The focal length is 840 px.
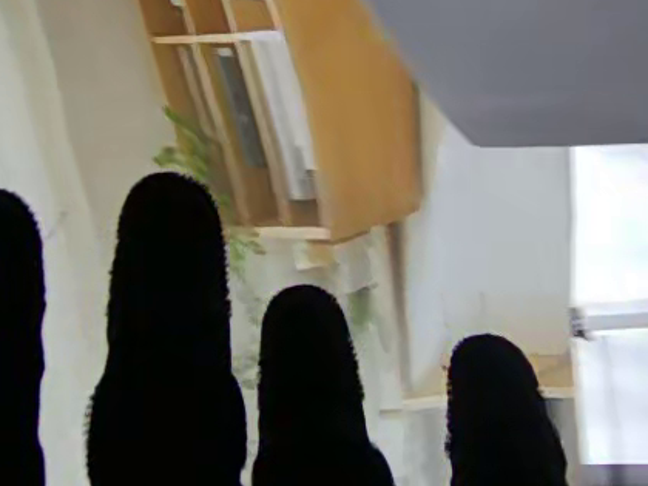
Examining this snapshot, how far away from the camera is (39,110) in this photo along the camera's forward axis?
0.399 m

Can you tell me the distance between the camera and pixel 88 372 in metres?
0.389

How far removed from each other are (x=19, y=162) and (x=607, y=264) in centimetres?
141.6

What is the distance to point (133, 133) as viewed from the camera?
1.431 ft

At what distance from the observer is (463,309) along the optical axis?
73.5 cm

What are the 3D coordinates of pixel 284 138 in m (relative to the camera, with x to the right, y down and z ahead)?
(-0.023, -0.066, 0.521)

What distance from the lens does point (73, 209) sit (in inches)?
15.79

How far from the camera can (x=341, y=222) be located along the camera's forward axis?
0.553 meters

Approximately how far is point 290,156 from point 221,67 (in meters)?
0.070

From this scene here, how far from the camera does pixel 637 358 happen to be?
161.6cm

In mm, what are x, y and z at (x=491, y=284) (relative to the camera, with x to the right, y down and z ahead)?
(158, 37, 787)

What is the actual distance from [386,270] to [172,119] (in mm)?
217

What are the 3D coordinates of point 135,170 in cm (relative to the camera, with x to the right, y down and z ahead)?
(-9.5, -3.8, 43.1)

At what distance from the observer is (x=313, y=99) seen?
21.71 inches

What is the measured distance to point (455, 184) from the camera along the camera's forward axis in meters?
0.732
